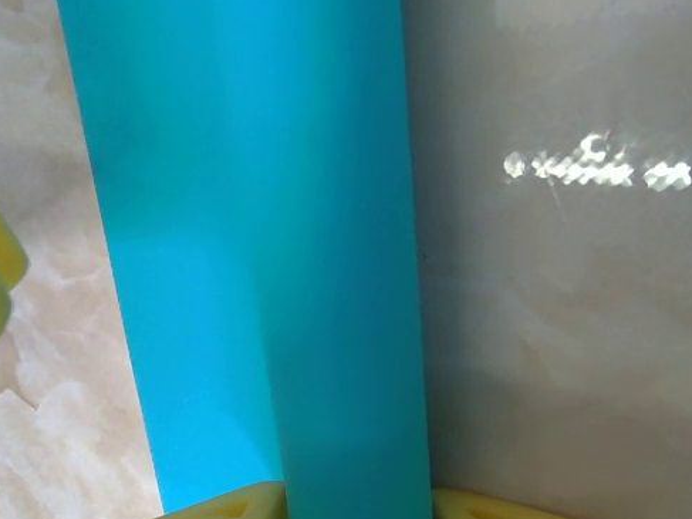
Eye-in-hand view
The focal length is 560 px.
Query: For this image, determine the depth of the spot at pixel (368,444).
A. 6.6cm
B. 12.5cm
Result: A
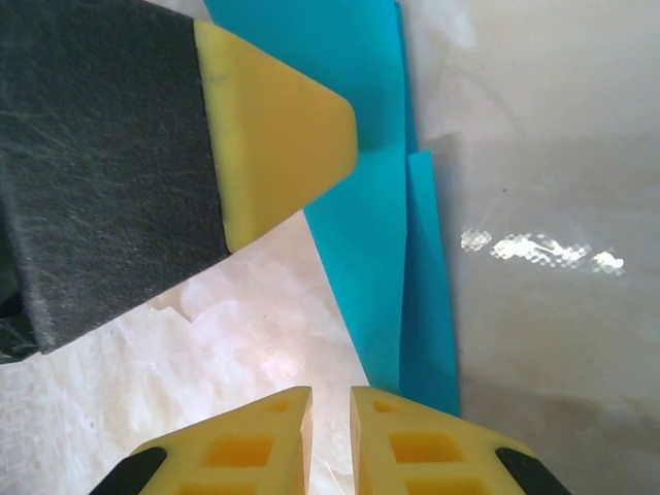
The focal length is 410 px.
Query: For this image, determine the depth of the spot at pixel (583,362).
A. 15.4cm
B. 21.6cm
C. 7.7cm
D. 10.9cm
Result: C
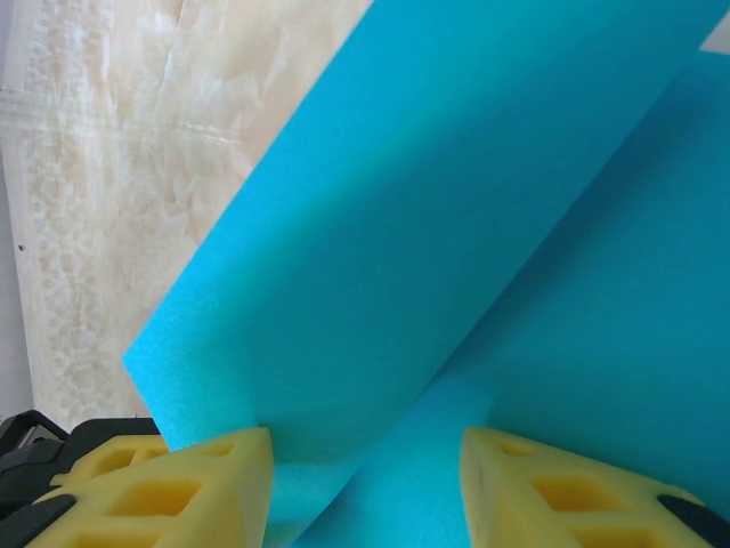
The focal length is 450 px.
Query: For this image, determine the depth of the spot at pixel (501,306).
A. 5.2cm
B. 8.6cm
Result: B
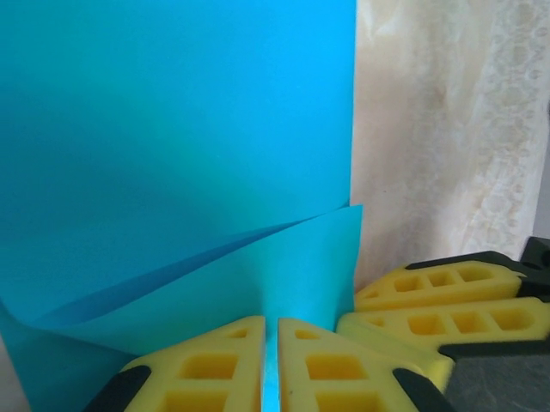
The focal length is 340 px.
Query: For this image, determine the depth of the spot at pixel (265,204).
A. 4.2cm
B. 9.1cm
Result: B
